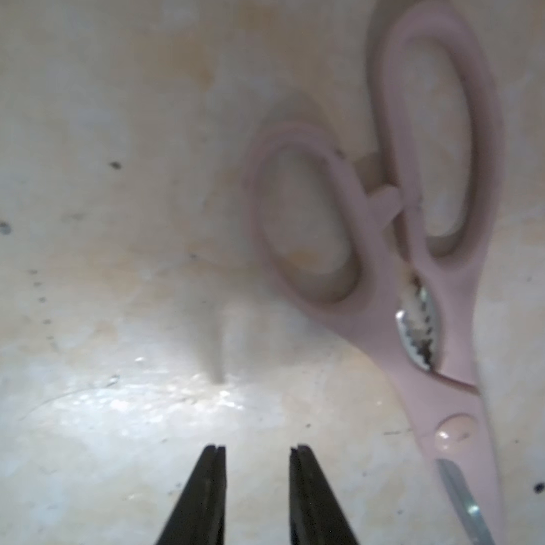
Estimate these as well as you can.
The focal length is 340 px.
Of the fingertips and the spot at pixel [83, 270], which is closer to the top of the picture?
the spot at pixel [83, 270]

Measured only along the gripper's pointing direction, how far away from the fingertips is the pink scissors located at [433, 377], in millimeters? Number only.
26

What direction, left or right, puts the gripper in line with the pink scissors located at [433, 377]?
right

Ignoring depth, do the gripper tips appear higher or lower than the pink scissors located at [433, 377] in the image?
lower

